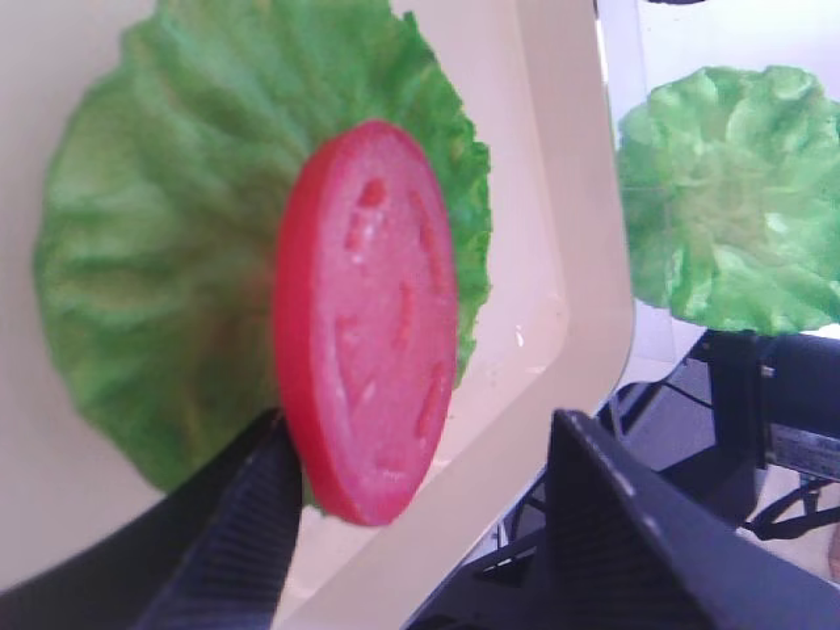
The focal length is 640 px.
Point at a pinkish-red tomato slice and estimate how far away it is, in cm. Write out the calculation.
Pixel: (365, 289)
Edge pixels: (365, 122), (365, 524)
Span in pixels = 524 − 122 = 402 px
Real span ≈ 7.2 cm
Distance = focal length × real span / span in pixels = 640 × 7.2 / 402 = 11.5 cm
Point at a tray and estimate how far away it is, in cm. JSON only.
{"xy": [520, 59], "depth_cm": 22.1}
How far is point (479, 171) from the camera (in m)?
0.179
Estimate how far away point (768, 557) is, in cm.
7.2
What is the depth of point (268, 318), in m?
0.137
